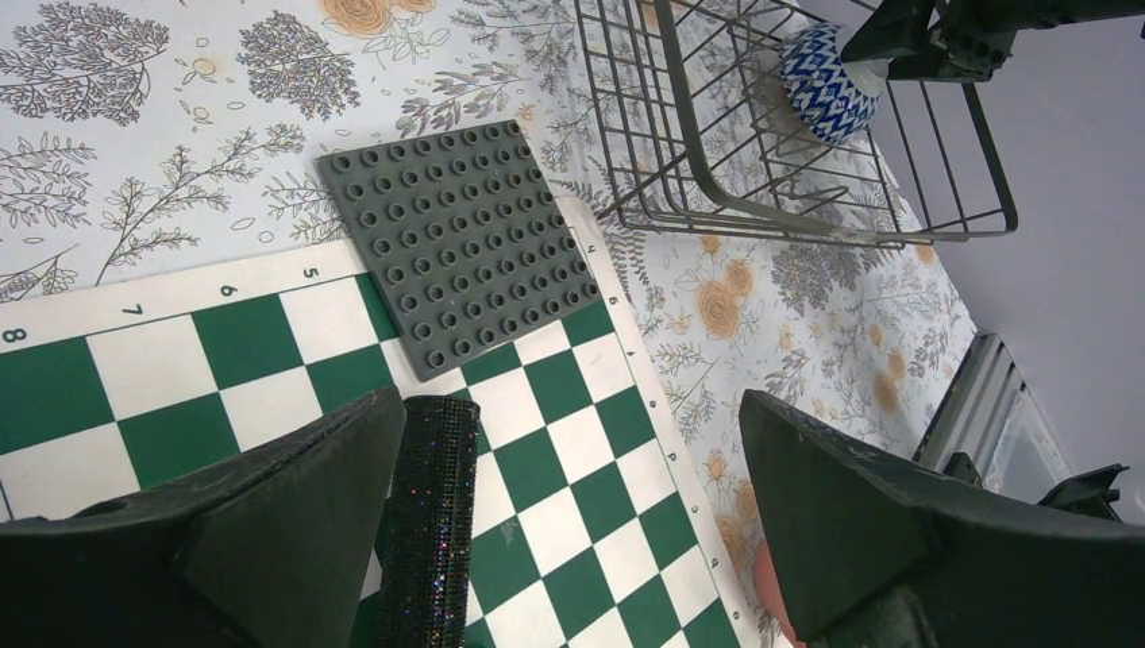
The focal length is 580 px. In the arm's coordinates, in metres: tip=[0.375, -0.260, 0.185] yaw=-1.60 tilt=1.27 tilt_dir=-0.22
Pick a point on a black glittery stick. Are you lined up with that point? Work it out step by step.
Black glittery stick: at (430, 513)
Going straight down, the gripper lands at: (386, 465)
Offset right in the picture ≈ 0.013 m
Offset up in the picture ≈ -0.023 m
Picture right, in the arm's axes = (cos(yaw), sin(yaw)) = (cos(-1.60), sin(-1.60)) = (-0.029, -1.000)
Picture up, in the arm's axes = (-sin(yaw), cos(yaw)) = (1.000, -0.029)
Move = offset right * picture right + offset up * picture up = 0.013 * (-0.029, -1.000) + (-0.023) * (1.000, -0.029) = (-0.023, -0.012) m
Goal = tip + move = (0.375, -0.260) + (-0.023, -0.012) = (0.352, -0.272) m
Distance to move = sqrt((-0.023)^2 + (-0.012)^2) = 0.026 m
Lined up (within 0.02 m)? 0.026 >= 0.02, so no
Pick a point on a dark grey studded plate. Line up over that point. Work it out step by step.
Dark grey studded plate: at (459, 235)
Going straight down, the gripper lands at: (386, 465)
Offset right in the picture ≈ 0.023 m
Offset up in the picture ≈ 0.128 m
Picture right, in the arm's axes = (cos(yaw), sin(yaw)) = (cos(-1.60), sin(-1.60)) = (-0.029, -1.000)
Picture up, in the arm's axes = (-sin(yaw), cos(yaw)) = (1.000, -0.029)
Move = offset right * picture right + offset up * picture up = 0.023 * (-0.029, -1.000) + 0.128 * (1.000, -0.029) = (0.127, -0.027) m
Goal = tip + move = (0.375, -0.260) + (0.127, -0.027) = (0.502, -0.287) m
Distance to move = sqrt(0.127^2 + (-0.027)^2) = 0.130 m
Lined up already (within 0.02 m)? 0.130 >= 0.02, so no
